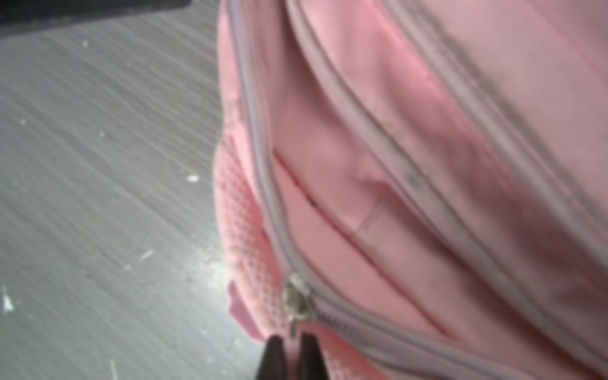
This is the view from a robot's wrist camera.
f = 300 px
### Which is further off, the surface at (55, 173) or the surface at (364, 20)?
The surface at (55, 173)

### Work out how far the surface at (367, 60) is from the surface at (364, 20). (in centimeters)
1.3 cm

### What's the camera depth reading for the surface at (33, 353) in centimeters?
21.9 cm

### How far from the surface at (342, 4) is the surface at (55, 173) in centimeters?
21.7 cm

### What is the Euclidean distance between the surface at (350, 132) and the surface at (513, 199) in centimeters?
5.5 cm

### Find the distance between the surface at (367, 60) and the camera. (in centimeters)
10.0 cm

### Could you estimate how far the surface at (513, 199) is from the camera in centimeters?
9.9 cm

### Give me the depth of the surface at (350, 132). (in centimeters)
10.6 cm

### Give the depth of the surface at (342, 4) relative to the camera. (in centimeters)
10.0 cm

